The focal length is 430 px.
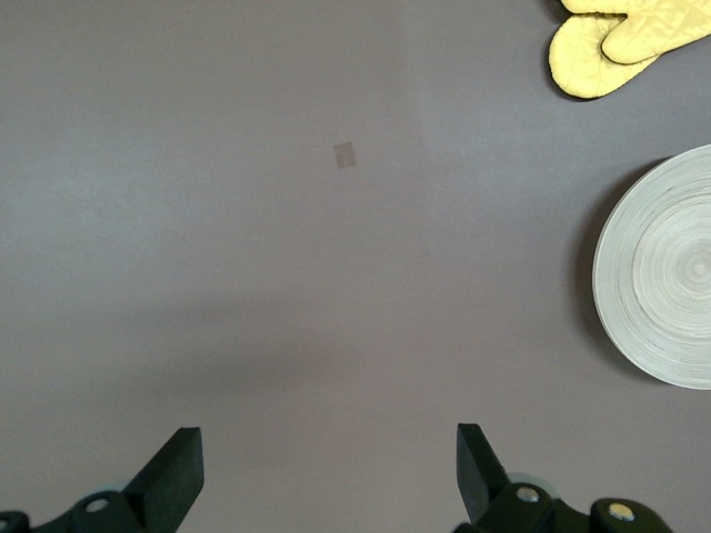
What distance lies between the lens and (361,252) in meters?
0.554

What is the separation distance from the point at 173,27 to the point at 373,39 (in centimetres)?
24.7

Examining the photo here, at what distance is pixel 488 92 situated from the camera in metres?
0.528

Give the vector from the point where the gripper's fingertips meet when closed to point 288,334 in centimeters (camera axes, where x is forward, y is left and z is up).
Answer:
(40.6, 8.3, -2.2)

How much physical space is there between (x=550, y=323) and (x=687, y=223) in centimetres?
20.3

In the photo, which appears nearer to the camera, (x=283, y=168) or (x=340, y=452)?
(x=283, y=168)

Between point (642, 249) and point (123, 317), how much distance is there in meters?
0.673

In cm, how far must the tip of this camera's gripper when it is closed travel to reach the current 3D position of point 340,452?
46.5

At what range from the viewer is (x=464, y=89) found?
528 millimetres

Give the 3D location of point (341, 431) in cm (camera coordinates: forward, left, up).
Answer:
(58.6, 2.4, -21.8)

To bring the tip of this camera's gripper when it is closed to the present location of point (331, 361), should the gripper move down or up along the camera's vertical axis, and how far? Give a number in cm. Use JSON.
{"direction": "down", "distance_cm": 5.7}

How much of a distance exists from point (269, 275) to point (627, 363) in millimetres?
486

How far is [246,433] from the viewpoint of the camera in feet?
1.935

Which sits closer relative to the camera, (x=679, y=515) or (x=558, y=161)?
(x=558, y=161)

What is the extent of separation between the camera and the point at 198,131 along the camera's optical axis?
0.542m

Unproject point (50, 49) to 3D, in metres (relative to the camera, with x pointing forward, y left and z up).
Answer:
(0.533, 0.384, 0.277)

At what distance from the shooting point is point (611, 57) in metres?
0.496

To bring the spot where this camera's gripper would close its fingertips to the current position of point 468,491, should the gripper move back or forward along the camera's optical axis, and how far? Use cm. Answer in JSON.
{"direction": "back", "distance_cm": 3.5}

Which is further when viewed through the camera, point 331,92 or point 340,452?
point 340,452

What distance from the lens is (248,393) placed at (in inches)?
22.91

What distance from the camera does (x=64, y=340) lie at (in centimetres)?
58.0

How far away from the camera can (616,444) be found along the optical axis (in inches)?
22.85

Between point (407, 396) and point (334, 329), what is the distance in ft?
0.439

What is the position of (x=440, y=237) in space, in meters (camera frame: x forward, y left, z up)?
(0.550, -0.104, 0.044)

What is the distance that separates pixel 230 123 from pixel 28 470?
1.844ft
